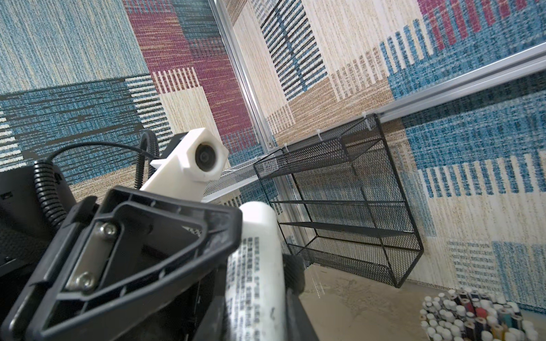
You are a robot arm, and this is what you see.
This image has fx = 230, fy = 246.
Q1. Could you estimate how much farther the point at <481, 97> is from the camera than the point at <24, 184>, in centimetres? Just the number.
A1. 26.4

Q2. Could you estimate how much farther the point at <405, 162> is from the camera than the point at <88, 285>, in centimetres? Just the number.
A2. 43.5

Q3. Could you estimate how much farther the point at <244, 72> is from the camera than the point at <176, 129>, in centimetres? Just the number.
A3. 13.0

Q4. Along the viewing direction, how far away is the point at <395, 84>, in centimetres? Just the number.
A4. 48.4

